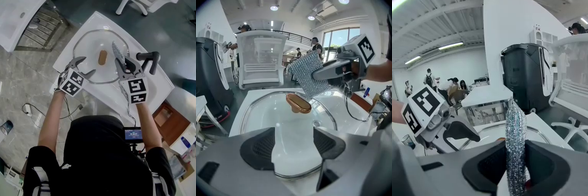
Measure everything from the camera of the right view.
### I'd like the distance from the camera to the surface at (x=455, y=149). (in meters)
0.160

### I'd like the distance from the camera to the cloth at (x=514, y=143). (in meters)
0.080

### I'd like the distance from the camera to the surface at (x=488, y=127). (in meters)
0.323

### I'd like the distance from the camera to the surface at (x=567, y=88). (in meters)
0.399

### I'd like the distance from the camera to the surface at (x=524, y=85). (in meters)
0.953

